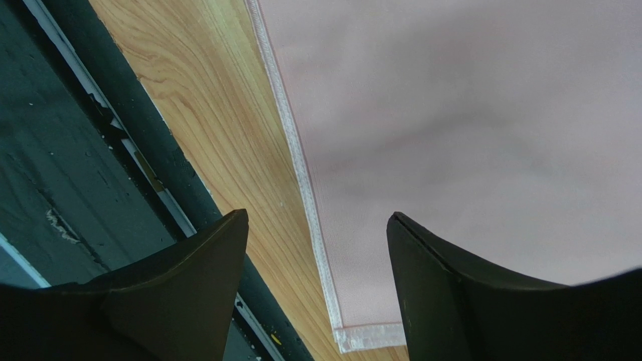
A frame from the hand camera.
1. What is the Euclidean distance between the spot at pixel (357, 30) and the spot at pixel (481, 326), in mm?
125mm
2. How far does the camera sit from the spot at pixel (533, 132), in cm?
15.0cm
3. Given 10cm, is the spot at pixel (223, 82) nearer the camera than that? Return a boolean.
false
